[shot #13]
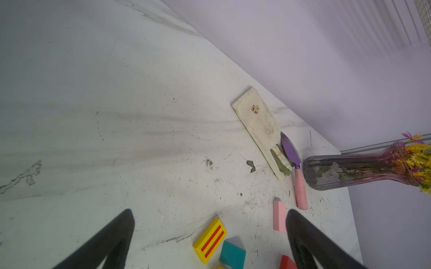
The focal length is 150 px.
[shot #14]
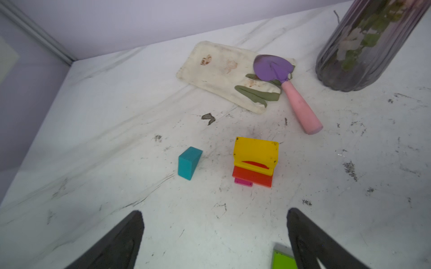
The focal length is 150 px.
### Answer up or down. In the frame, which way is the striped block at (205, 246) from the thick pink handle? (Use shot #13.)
down

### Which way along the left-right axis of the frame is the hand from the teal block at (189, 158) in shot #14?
right

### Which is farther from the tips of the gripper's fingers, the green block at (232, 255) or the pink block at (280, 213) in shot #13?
the pink block

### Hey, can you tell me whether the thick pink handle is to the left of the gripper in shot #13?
no

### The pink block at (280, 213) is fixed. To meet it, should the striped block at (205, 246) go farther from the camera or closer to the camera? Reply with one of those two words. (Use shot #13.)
farther

